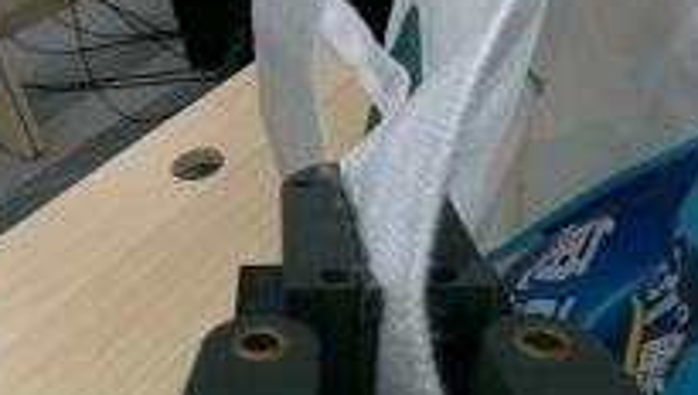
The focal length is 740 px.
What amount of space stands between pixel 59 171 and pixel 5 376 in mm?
1591

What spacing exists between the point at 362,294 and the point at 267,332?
12 millimetres

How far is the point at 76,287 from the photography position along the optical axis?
21.82 inches

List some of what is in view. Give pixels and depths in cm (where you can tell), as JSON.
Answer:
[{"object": "blue snack packet", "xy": [648, 274]}, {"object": "white hem", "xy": [410, 274], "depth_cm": 8.4}]

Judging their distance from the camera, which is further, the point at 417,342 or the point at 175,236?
the point at 175,236

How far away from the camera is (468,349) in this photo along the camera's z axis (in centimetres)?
8.1

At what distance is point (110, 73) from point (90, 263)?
1.96 metres

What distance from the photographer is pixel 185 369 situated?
0.49 m

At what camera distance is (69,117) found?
2192mm

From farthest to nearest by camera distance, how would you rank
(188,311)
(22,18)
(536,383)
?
(22,18)
(188,311)
(536,383)

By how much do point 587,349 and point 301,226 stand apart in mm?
37

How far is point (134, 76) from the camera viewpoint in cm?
235.8

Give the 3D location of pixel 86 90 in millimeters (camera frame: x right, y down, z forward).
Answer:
(-846, -346, 2316)

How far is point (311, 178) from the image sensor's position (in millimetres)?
114

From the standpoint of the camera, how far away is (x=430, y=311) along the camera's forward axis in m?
0.08

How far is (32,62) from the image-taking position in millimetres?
2499

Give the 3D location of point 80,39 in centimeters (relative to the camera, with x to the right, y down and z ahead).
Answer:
(-98.4, -57.9, 261.7)

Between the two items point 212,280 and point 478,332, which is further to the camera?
point 212,280
